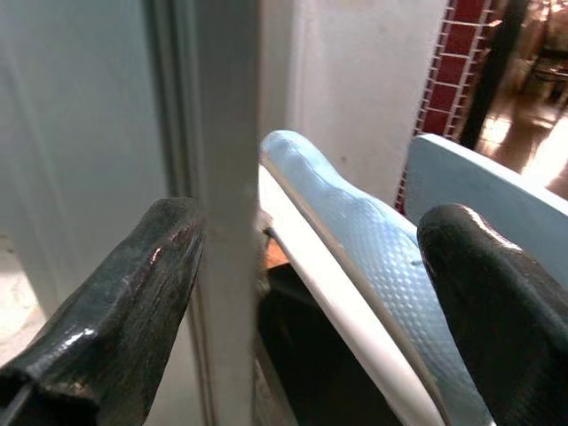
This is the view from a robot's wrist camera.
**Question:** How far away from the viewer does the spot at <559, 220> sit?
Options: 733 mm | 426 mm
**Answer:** 426 mm

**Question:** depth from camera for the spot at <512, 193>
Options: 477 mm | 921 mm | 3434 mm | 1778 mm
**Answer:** 477 mm

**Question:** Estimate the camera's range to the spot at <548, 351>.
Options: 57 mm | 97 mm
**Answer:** 57 mm

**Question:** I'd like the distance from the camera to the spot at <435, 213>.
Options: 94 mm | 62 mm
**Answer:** 94 mm

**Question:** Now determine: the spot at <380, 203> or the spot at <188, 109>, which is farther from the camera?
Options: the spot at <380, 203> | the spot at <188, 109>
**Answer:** the spot at <380, 203>

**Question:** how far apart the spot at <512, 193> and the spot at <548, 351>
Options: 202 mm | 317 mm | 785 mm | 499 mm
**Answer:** 499 mm

